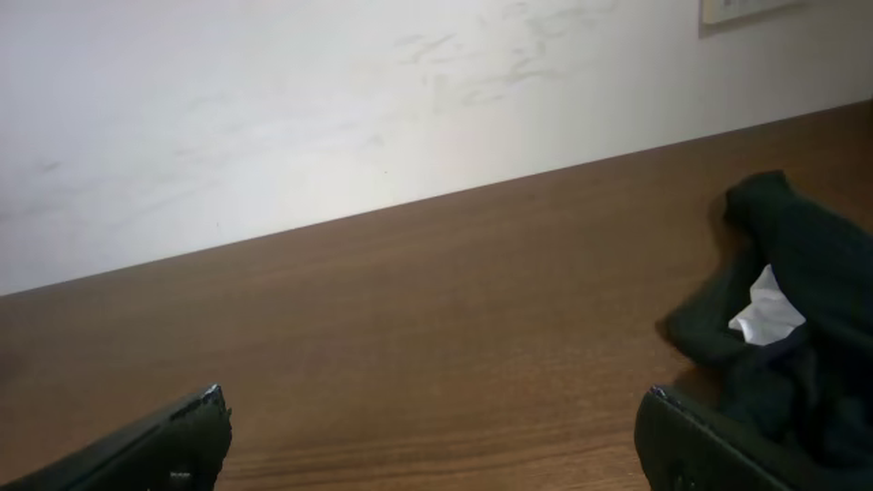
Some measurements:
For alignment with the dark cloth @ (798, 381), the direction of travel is right.
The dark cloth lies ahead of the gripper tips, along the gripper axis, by 12 cm.
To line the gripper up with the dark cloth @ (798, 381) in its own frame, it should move 20 cm to the right and 10 cm down.
